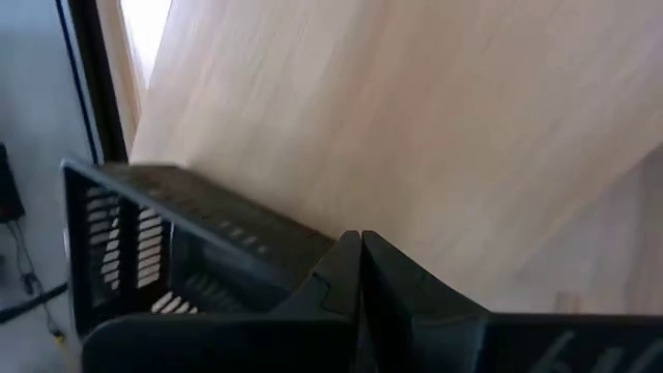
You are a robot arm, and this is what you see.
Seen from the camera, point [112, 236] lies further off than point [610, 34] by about 70 mm.
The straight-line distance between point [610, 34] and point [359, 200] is 109 mm.
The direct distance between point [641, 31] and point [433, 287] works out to 110 mm.
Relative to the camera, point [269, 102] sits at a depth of 165 mm.
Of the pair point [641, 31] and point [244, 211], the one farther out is point [244, 211].
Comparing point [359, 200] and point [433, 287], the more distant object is point [359, 200].
